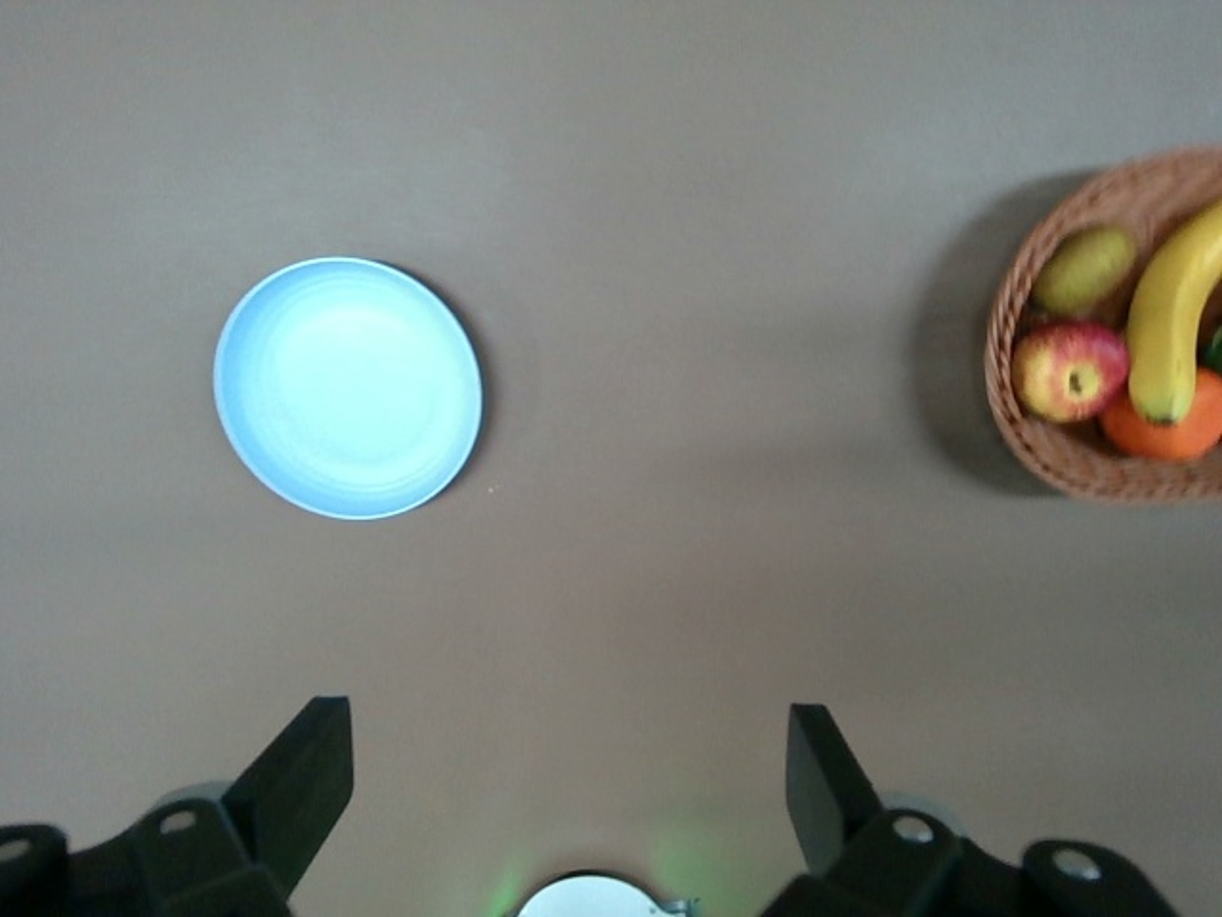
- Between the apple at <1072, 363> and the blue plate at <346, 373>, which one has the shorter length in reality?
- the apple
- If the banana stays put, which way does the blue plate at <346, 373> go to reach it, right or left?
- right
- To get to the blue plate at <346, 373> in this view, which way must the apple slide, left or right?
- left
